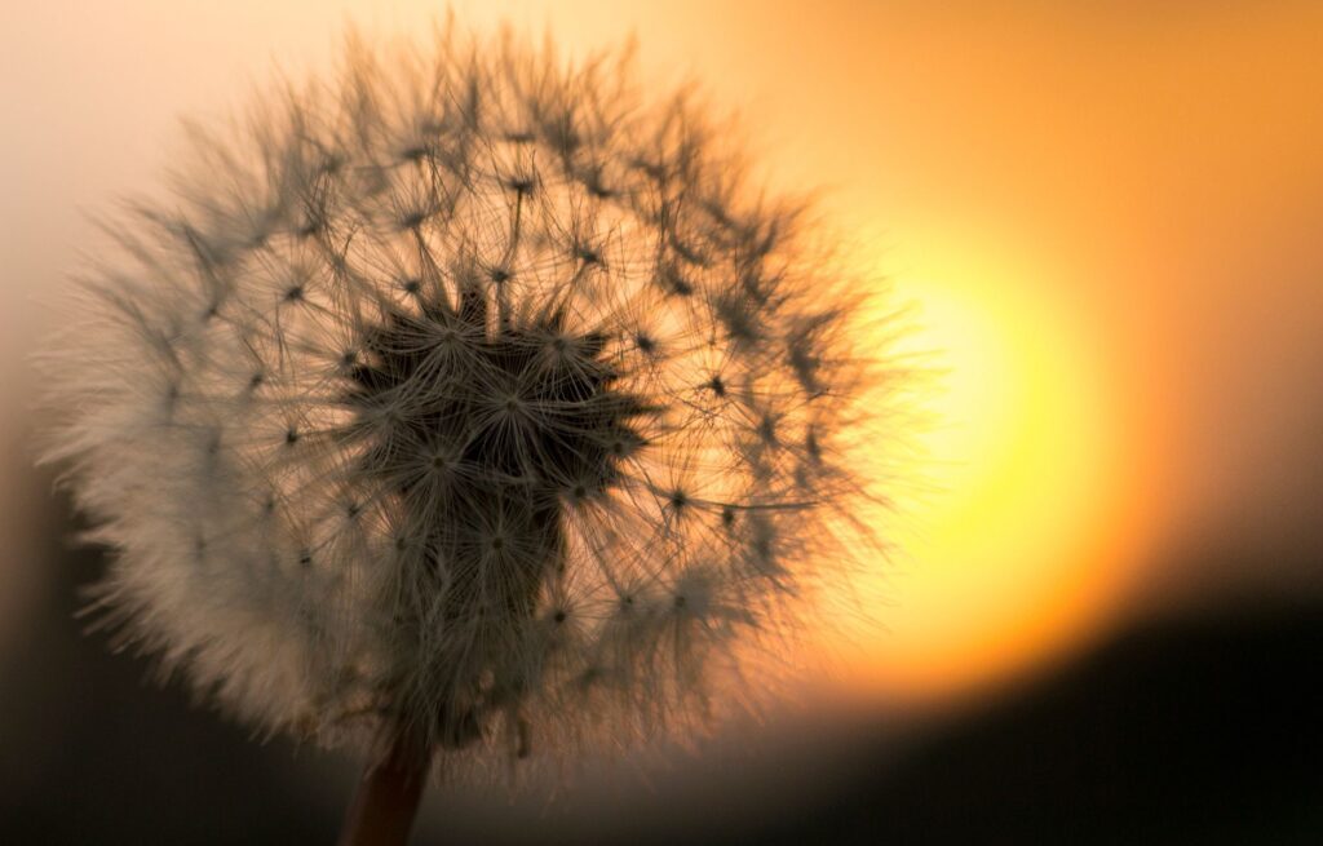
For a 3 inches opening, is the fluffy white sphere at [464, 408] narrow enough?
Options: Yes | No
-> Yes
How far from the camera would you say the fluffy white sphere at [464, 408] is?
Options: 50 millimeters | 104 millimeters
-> 104 millimeters
